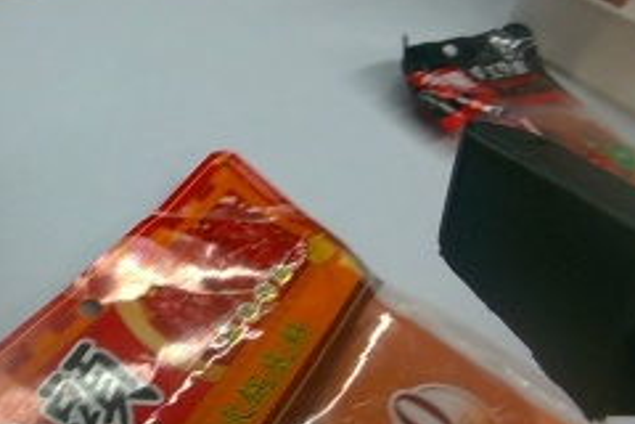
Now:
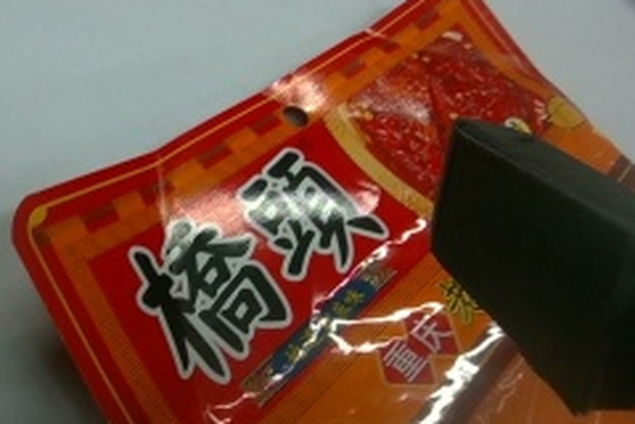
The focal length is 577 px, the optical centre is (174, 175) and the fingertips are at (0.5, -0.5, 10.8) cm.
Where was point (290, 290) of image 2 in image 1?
out of view
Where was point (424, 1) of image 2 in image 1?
[201, 176]
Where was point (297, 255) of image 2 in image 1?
out of view
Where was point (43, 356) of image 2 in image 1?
out of view
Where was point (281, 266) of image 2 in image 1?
out of view
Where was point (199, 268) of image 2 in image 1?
out of view
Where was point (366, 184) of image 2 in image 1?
[146, 356]
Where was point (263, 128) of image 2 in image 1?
[62, 326]
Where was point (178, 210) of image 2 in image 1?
out of view
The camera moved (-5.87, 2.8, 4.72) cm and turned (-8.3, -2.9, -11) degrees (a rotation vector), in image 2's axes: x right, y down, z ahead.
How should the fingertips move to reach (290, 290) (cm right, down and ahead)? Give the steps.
Same point in image 1: out of view, so can't triangulate
Estimated depth: about 12.9 cm
Right of the camera = (x - centre x) * depth / focal length = (290 - 174) * 12.9 / 577 = 2.6 cm
Down from the camera = (y - centre y) * depth / focal length = (290 - 175) * 12.9 / 577 = 2.6 cm
From the fingertips = (right, down, depth) - fingertips = (2.6, 2.6, 12.9) - (0.5, -0.5, 10.8) = (2.1, 3.1, 2.1) cm
Would the fingertips close on that exact spot? no
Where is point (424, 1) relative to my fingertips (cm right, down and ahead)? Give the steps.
Same point in image 1: (201, 176)
Lens distortion: small
Corrected for the turn = (201, 176) rotated by (8.3, 2.9, 11) degrees = (238, 100)
Shift in x = 238 - 424 = -186 px
Pixels from centre = 238 - 174 = 64 px
Depth = (focal length * move right - pixels from centre * move ahead) / shift = (577 * (-5.87) - 64 * 4.72) / (-186) = (-3386.99 - 302.08) / (-186) = -3689.07 / (-186) = 19.8 cm
Right of the camera = (x - centre x) * depth / focal length = (424 - 174) * 19.8 / 577 = 8.6 cm
Down from the camera = (y - centre y) * depth / focal length = (1 - 175) * 19.8 / 577 = -6.0 cm
From the fingertips = (right, down, depth) - fingertips = (8.6, -6.0, 19.8) - (0.5, -0.5, 10.8) = (8.1, -5.5, 9.0) cm
Would the fingertips close on that exact spot? no
